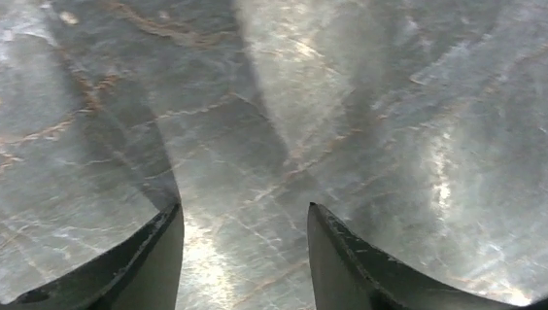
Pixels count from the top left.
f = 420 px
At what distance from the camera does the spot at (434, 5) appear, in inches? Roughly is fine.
approx. 5 in

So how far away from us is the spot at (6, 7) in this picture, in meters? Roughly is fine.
approx. 0.10 m

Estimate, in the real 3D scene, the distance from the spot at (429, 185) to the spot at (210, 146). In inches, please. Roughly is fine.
approx. 4 in

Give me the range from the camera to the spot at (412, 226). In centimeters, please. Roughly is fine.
approx. 19 cm

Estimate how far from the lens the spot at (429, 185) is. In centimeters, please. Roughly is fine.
approx. 18 cm

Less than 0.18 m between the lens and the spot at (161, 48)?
yes

